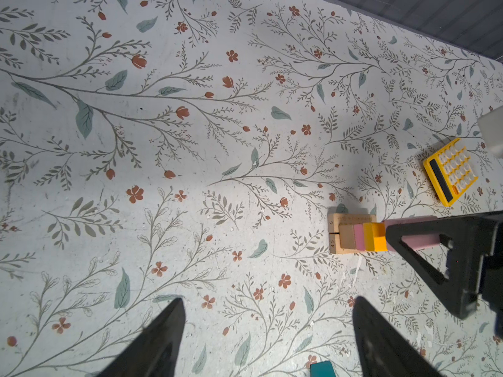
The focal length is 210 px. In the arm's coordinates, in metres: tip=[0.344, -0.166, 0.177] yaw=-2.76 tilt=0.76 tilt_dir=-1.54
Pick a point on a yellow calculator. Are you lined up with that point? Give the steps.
Yellow calculator: at (451, 173)
Where the gripper would land, going straight down: (221, 270)
Error right in the picture ≈ 0.402 m
Error up in the picture ≈ 0.143 m
Picture right, in the arm's axes = (cos(yaw), sin(yaw)) = (cos(-2.76), sin(-2.76)) = (-0.928, -0.372)
Picture up, in the arm's axes = (-sin(yaw), cos(yaw)) = (0.372, -0.928)
Move = error right × picture right + error up × picture up = 0.402 × (-0.928, -0.372) + 0.143 × (0.372, -0.928) = (-0.320, -0.282) m
New position = tip + move = (0.344, -0.166) + (-0.320, -0.282) = (0.024, -0.448) m
Distance to move = √((-0.320)² + (-0.282)²) = 0.427 m
Lined up (within 0.02 m)? 0.427 ≥ 0.02, so no
